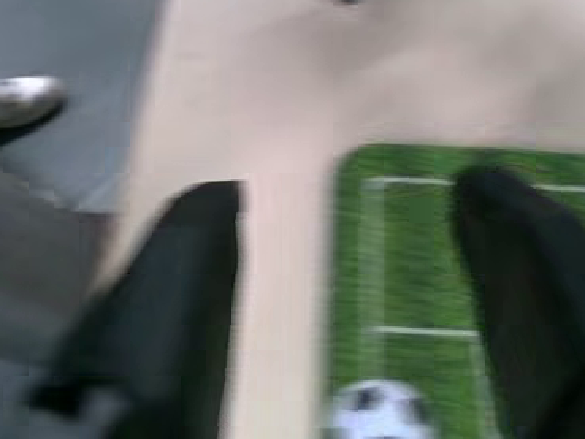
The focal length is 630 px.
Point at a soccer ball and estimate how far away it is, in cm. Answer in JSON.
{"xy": [381, 431], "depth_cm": 16.1}
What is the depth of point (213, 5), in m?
0.247
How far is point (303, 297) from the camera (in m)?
0.185
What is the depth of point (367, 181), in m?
0.204
